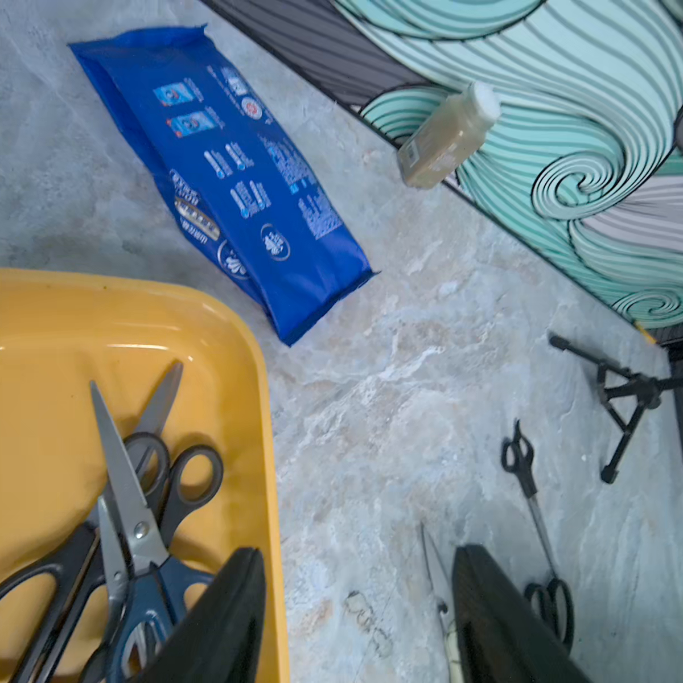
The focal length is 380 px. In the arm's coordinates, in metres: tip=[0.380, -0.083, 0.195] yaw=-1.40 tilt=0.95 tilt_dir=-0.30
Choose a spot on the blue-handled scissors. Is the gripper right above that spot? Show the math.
Blue-handled scissors: pixel (159, 581)
Where the gripper would land: (202, 522)
Offset right in the picture ≈ -0.023 m
Offset up in the picture ≈ -0.026 m
Picture right, in the arm's axes = (cos(yaw), sin(yaw)) = (cos(-1.40), sin(-1.40)) = (0.170, -0.985)
Picture up, in the arm's axes = (-sin(yaw), cos(yaw)) = (0.985, 0.170)
Move = offset right × picture right + offset up × picture up = -0.023 × (0.170, -0.985) + (-0.026) × (0.985, 0.170) = (-0.030, 0.018) m
New position = tip + move = (0.380, -0.083) + (-0.030, 0.018) = (0.350, -0.065) m
Distance to move = √((-0.030)² + 0.018²) = 0.035 m
Lined up (within 0.02 m)? 0.035 ≥ 0.02, so no
